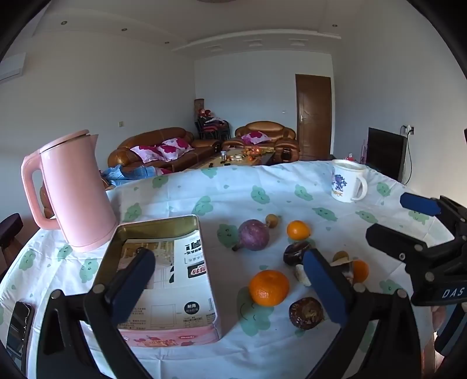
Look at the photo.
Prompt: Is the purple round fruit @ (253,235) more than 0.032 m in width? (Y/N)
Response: Y.

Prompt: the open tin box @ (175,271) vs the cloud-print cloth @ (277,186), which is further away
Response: the cloud-print cloth

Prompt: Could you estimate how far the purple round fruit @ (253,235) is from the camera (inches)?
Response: Somewhere near 10.0 in.

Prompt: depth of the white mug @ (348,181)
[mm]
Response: Roughly 367 mm from the viewpoint.

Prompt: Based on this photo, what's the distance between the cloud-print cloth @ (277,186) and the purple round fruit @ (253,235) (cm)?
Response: It's about 24.3 cm.

